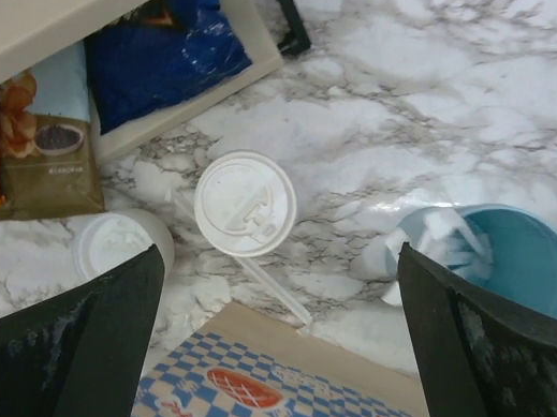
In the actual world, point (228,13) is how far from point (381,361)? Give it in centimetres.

The distance is about 38.8 centimetres.

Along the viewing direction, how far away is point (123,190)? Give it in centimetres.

Estimated at 47.1 centimetres.

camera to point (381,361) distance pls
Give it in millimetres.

Depth: 434 millimetres.

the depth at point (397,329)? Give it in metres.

Depth: 0.432 metres.

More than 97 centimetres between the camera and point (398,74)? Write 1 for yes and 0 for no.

0

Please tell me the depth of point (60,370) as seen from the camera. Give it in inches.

3.4 inches from the camera.

